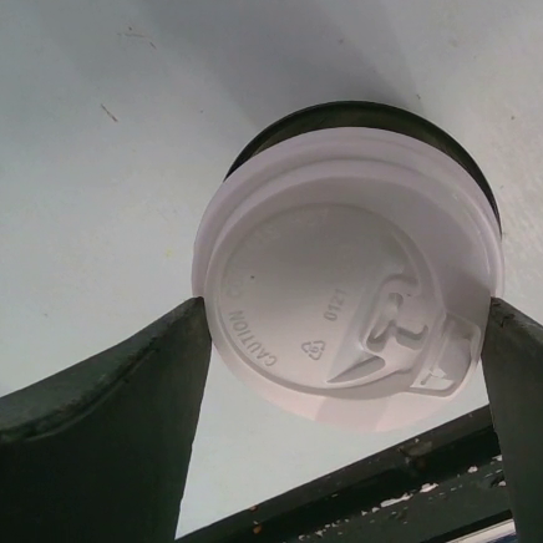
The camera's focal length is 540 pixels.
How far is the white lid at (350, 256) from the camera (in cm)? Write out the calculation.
Actual size ≈ 8.4 cm
Opposite edges: (301, 414), (389, 132)
Size in the image = √((389 - 301)² + (414 - 132)²) = 295 px
Depth = focal length × actual size / size in the image = 540 × 8.4 / 295 = 15.4 cm
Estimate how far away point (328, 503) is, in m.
0.344
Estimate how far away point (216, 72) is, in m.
0.241
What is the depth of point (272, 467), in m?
0.333
